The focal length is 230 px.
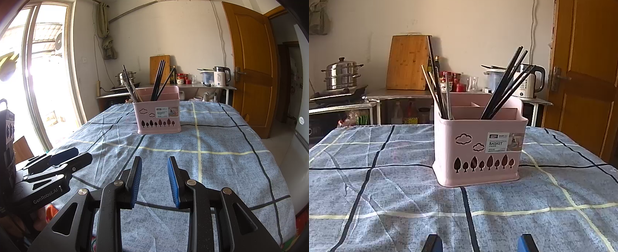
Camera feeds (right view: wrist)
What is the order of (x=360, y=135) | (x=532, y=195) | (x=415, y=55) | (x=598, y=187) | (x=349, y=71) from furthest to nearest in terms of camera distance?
1. (x=415, y=55)
2. (x=349, y=71)
3. (x=360, y=135)
4. (x=598, y=187)
5. (x=532, y=195)

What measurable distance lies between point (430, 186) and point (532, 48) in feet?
5.762

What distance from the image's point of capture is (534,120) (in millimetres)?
1455

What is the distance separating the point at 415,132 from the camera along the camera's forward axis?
24.67 inches

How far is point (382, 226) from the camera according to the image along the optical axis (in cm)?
24.3

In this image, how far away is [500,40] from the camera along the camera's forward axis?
1751 mm

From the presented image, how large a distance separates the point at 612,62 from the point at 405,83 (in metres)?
1.650

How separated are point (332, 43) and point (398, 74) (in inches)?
26.43

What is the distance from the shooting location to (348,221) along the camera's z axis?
24.7 centimetres

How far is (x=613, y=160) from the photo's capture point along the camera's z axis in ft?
8.228

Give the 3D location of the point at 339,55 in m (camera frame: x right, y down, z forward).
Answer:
(-1.006, -0.632, 1.594)

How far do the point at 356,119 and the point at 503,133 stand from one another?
1.249m

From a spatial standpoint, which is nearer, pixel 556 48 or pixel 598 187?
pixel 598 187

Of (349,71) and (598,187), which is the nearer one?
(598,187)

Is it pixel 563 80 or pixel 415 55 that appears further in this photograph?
pixel 415 55

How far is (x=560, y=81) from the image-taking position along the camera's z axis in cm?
151.5

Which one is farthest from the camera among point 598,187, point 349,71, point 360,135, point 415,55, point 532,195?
point 415,55

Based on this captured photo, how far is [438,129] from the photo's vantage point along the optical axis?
373mm

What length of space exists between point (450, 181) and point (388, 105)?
1344mm

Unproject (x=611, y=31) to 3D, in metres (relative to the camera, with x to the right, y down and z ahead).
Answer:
(1.143, -0.855, 1.443)

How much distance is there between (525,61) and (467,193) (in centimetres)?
169.8

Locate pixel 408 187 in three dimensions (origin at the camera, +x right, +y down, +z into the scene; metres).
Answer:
(-0.087, 0.093, 0.336)

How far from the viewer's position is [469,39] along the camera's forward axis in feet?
5.655
